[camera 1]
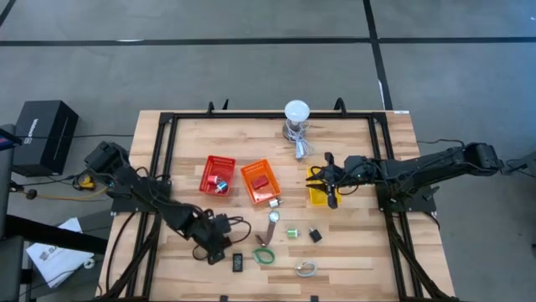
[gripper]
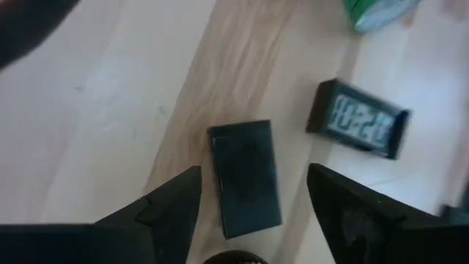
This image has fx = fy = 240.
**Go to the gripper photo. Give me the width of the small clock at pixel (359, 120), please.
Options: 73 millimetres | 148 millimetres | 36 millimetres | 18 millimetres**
36 millimetres

